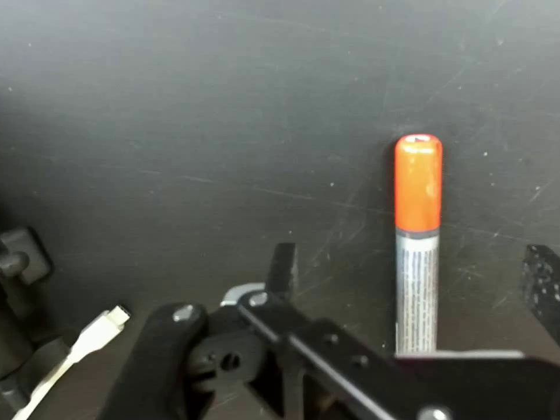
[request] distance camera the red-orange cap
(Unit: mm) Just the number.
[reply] 159
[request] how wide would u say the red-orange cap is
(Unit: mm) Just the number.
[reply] 18
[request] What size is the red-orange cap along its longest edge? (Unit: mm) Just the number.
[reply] 38
